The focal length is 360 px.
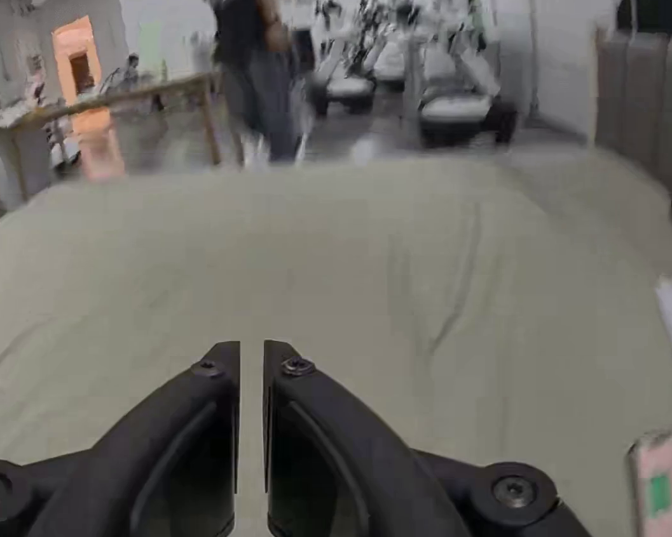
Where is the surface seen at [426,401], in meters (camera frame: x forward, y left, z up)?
(0.373, -0.101, -0.143)

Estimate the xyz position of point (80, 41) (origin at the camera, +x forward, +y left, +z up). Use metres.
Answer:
(4.867, 4.985, 4.438)

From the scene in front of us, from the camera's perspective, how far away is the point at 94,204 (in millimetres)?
907

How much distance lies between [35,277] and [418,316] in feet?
2.402

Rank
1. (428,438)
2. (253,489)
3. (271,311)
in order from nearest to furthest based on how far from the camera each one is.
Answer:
(253,489) → (428,438) → (271,311)

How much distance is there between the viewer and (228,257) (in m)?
0.633

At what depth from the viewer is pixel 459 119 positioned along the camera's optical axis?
2.198 meters

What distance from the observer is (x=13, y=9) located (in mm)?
3694

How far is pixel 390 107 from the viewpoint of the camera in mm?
3826

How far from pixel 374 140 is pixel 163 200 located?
223.8 centimetres

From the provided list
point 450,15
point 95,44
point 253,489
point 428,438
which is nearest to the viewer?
point 253,489

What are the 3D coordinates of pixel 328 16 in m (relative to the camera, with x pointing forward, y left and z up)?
(3.004, -0.038, 2.472)

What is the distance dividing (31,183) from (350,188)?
260.8 centimetres

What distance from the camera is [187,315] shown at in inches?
19.68

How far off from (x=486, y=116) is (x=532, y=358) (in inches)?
86.77

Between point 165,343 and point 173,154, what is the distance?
3.314 m

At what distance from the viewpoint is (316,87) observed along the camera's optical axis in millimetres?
3429

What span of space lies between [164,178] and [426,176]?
810 mm

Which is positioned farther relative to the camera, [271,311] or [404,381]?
[271,311]

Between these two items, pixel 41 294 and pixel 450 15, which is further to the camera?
pixel 450 15

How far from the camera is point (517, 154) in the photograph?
0.973 m

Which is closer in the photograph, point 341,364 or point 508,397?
point 508,397

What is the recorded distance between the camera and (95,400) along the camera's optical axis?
358mm
